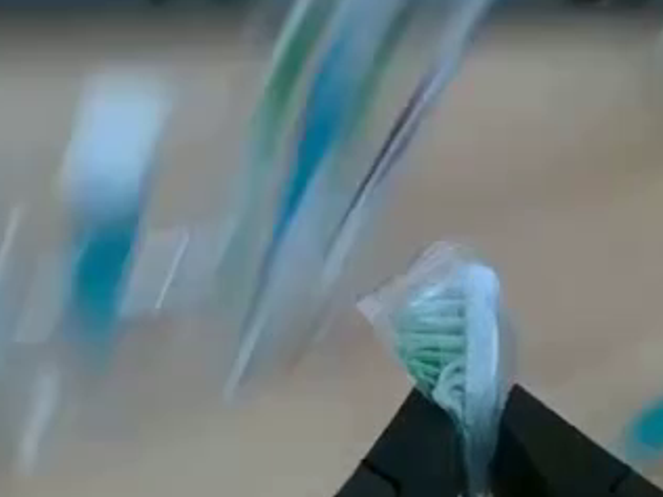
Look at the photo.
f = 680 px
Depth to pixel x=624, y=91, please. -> 47.3cm
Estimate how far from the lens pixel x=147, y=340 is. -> 25.4cm
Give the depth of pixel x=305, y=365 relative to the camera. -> 26.9cm
